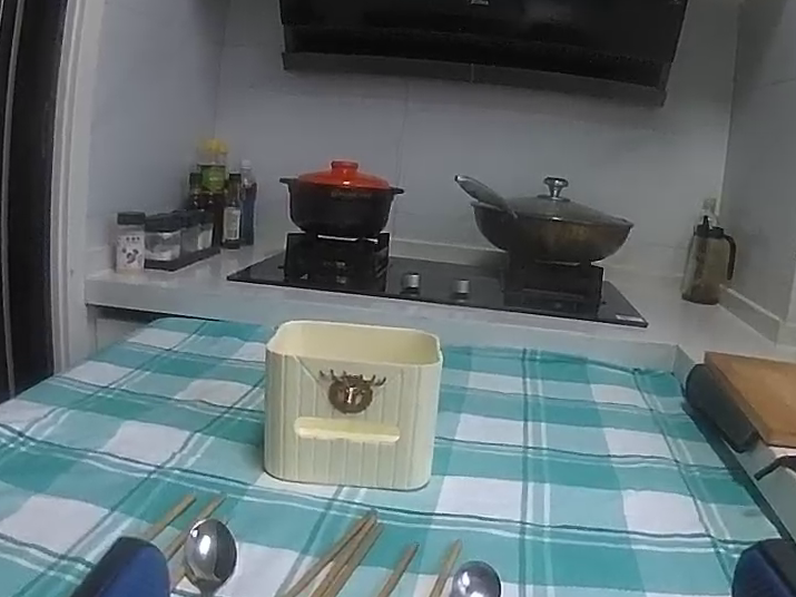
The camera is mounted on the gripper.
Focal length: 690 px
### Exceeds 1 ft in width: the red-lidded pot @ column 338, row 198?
No

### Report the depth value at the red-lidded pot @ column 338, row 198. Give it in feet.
4.2

